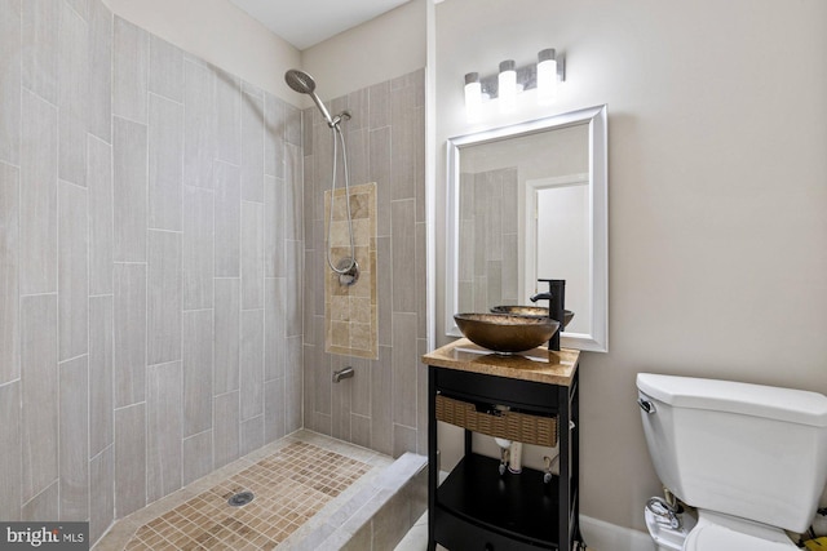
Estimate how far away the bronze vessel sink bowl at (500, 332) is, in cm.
131.7
